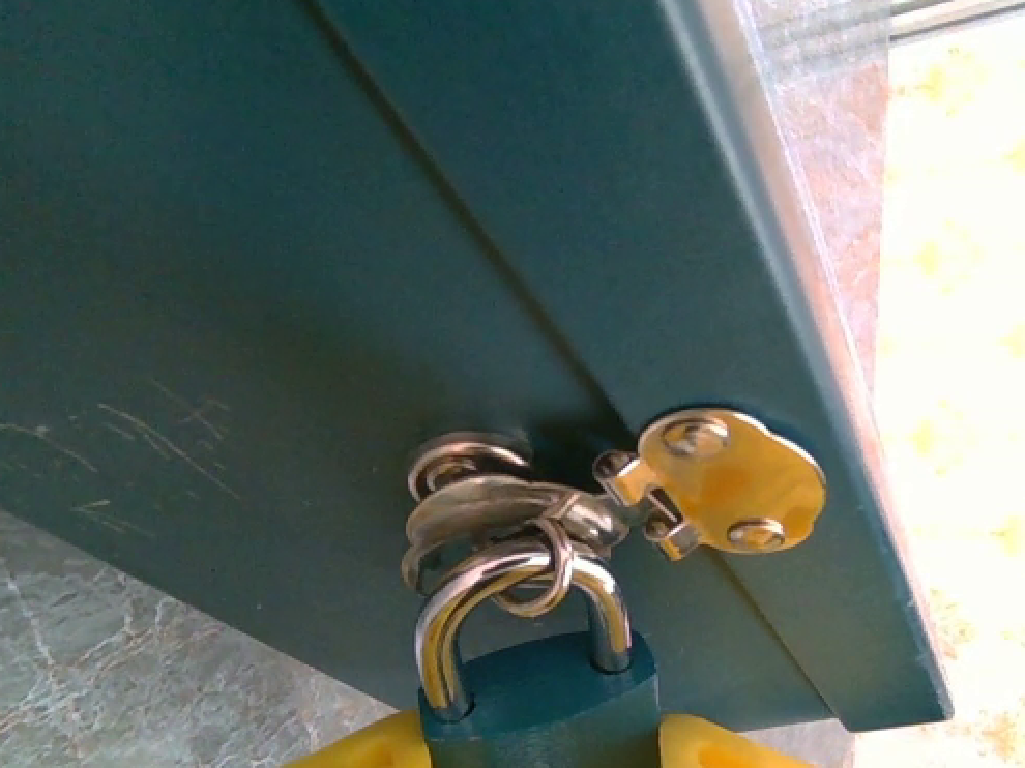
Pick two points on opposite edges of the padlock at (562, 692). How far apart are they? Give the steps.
Real span: about 2.3 cm
Edge pixels: (426, 733), (654, 665)
Apparent span = sqrt((654 - 426)^2 + (733 - 665)^2) = 238 px
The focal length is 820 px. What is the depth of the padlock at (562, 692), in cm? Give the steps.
Distance = focal length * real span / apparent span = 820 * 2.3 / 238 = 7.9 cm
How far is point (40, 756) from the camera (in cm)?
12.0
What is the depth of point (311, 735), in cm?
16.2
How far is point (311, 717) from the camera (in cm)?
16.2
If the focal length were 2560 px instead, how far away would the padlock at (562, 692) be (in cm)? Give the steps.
Distance = focal length * real span / apparent span = 2560 * 2.3 / 238 = 24.7 cm
